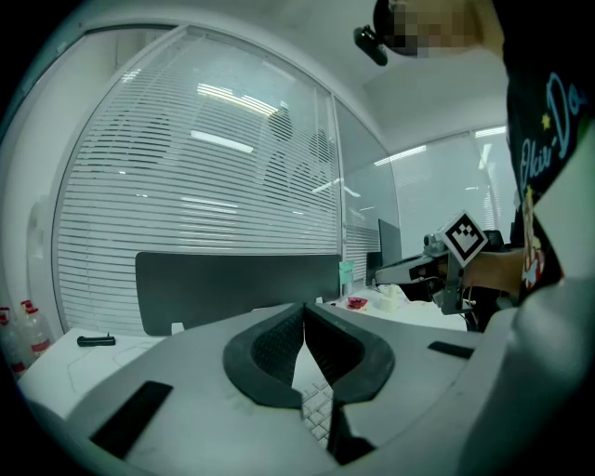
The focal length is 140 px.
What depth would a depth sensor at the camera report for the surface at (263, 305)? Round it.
about 45 cm

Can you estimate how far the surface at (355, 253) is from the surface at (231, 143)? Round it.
about 90 cm

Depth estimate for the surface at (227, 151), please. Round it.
about 47 cm

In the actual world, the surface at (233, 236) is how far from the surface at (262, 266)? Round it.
about 15 cm

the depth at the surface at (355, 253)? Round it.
about 88 cm

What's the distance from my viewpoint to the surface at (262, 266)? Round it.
about 46 cm

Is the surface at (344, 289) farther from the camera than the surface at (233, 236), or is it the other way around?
the surface at (344, 289)

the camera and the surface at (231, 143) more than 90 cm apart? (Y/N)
N

